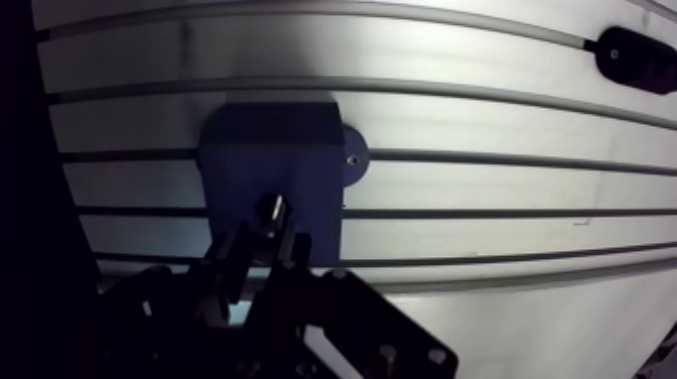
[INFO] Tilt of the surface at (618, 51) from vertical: 67°
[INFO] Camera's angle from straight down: 30°
